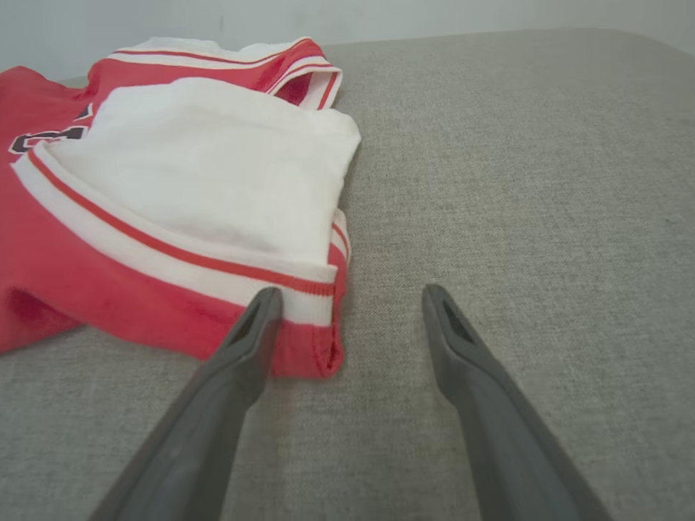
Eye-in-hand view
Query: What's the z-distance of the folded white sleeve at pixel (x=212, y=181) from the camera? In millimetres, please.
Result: 150 mm
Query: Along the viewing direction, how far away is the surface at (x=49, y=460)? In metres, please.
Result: 0.102 m
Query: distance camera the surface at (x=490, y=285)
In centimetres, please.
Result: 12.4 cm
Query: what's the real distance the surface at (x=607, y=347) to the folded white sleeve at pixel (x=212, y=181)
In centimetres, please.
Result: 15.6 cm
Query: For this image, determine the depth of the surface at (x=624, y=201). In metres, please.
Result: 0.144 m
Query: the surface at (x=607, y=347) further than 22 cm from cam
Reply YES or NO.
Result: NO
